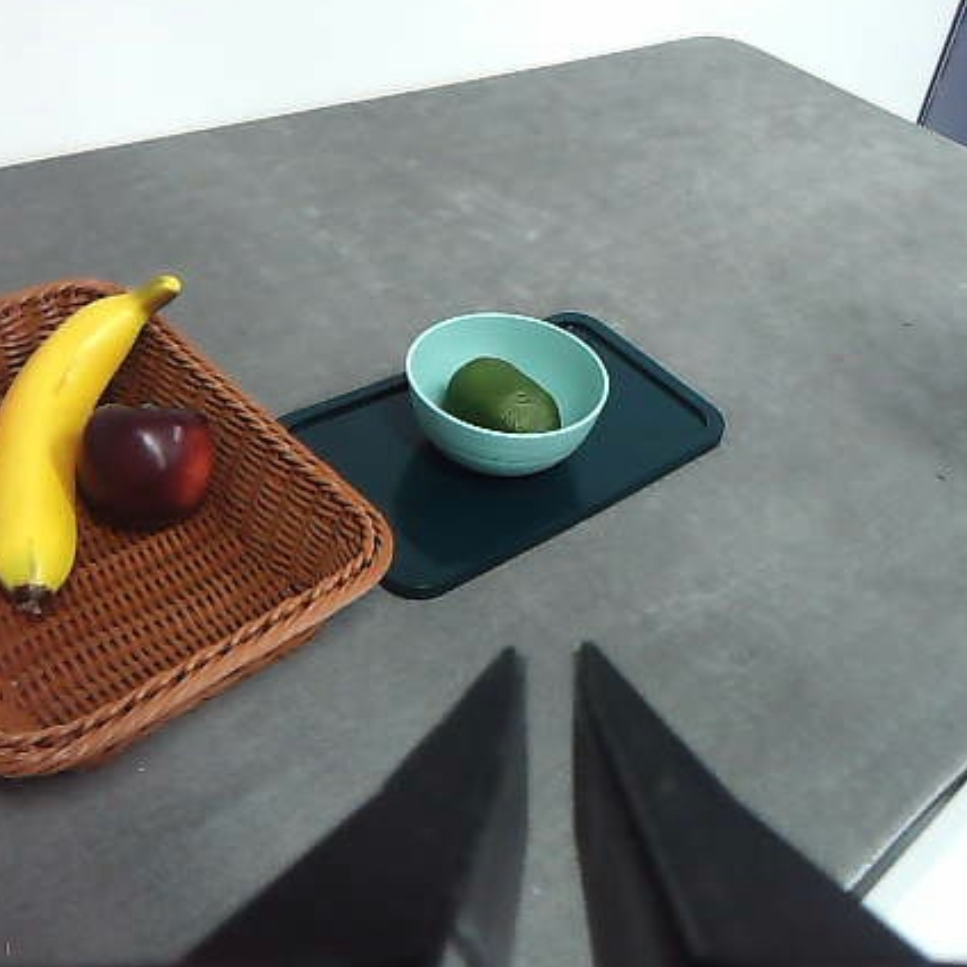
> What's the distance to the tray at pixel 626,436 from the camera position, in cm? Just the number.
67.4
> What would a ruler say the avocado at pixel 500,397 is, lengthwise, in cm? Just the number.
7.0
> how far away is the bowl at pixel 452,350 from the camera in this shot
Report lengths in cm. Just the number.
64.8
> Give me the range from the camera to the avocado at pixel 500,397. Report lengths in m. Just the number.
0.621
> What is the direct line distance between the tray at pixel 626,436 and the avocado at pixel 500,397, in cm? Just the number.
9.8
